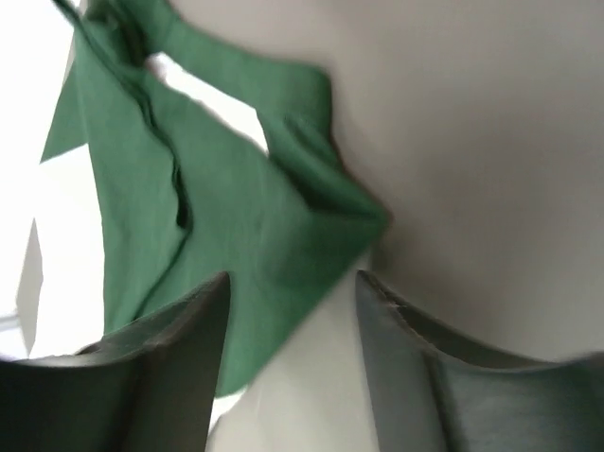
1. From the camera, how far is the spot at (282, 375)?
7.6 inches.
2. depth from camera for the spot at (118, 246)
10.6 inches.
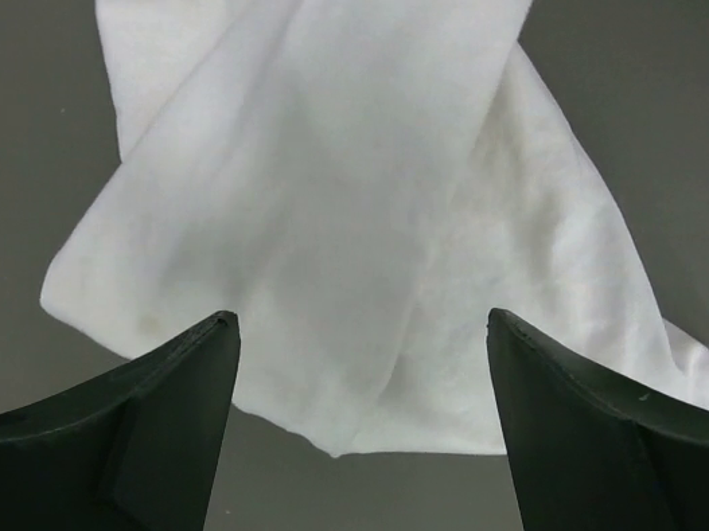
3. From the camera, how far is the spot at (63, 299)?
6.8 inches.
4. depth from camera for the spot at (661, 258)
8.4 inches.
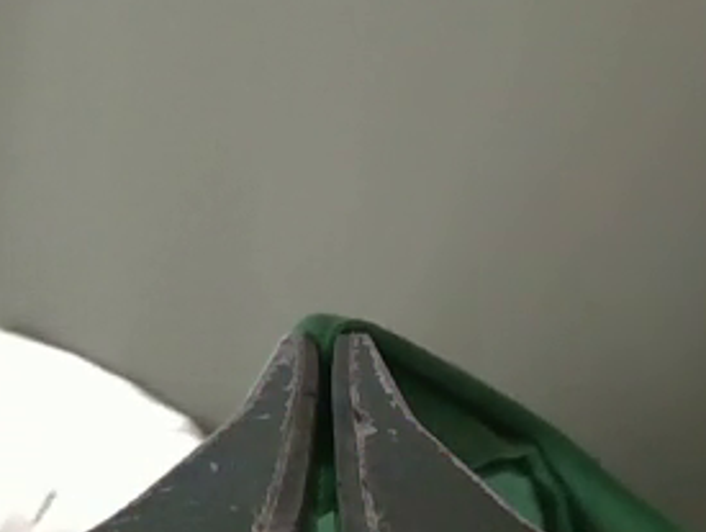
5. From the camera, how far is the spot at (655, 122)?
16.8 inches.
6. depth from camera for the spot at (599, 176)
17.3 inches.
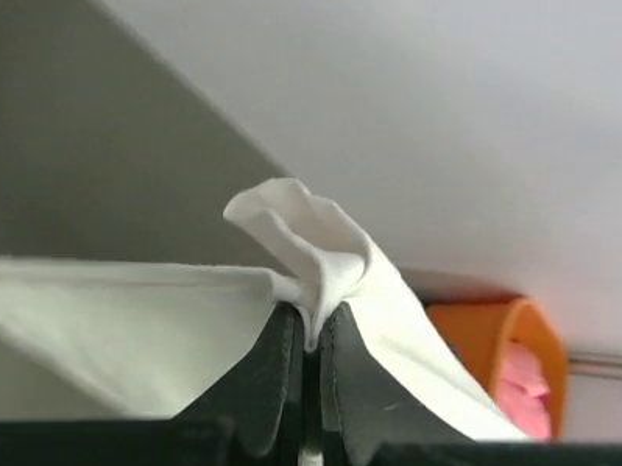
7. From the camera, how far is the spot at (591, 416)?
36.5 inches.
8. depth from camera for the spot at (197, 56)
21.3 inches.
